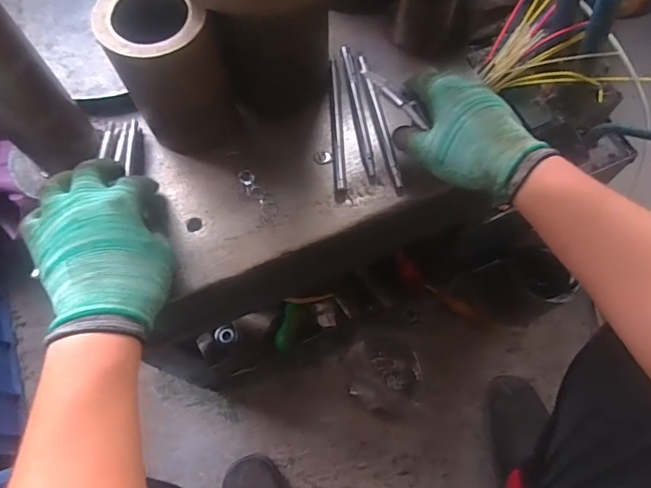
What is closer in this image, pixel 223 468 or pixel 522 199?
pixel 522 199

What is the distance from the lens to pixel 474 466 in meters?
0.762

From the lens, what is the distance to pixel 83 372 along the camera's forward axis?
328 mm

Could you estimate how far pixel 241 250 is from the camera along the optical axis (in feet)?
1.478

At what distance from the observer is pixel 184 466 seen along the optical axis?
766 millimetres

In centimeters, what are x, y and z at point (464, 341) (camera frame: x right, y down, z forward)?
(24.1, 16.9, 81.7)

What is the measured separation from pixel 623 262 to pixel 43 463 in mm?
419

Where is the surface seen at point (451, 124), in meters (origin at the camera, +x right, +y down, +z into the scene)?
(0.106, -0.100, 0.397)

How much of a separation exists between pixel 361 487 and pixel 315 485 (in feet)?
0.243

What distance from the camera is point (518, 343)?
836 millimetres

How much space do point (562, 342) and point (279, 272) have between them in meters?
0.510

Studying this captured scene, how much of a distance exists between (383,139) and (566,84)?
0.934 feet

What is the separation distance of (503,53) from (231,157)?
0.375m

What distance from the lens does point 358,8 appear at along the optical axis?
0.557 meters

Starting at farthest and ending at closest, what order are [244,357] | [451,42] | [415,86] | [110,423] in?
[244,357]
[451,42]
[415,86]
[110,423]

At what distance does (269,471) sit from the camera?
2.448 ft

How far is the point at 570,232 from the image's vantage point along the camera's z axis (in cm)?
36.8

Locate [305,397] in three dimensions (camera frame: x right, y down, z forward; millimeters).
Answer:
(-33, 256, 807)

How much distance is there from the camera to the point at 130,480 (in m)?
0.328

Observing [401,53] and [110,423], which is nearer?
[110,423]

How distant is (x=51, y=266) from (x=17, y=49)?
0.545 ft

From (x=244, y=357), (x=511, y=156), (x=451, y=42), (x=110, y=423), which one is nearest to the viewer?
(x=110, y=423)

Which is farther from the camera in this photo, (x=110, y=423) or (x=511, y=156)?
(x=511, y=156)
